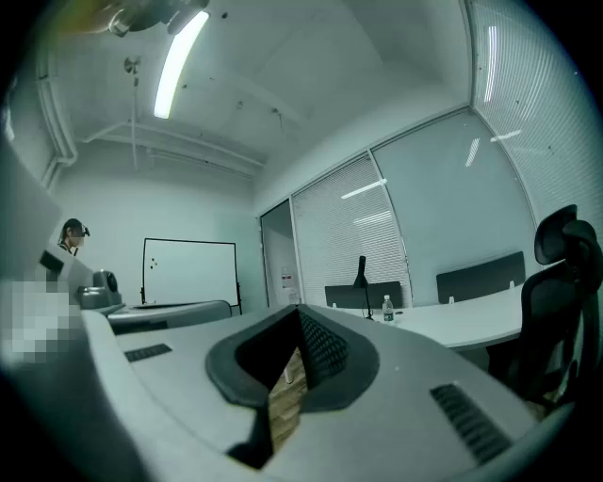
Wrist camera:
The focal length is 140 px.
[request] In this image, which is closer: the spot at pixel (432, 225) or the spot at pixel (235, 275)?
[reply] The spot at pixel (432, 225)
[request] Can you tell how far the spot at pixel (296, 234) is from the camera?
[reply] Approximately 194 cm
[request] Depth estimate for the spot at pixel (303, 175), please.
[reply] Approximately 190 cm
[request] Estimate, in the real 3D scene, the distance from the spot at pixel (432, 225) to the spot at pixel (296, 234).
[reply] Approximately 154 cm
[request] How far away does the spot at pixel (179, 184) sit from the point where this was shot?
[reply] Approximately 190 cm
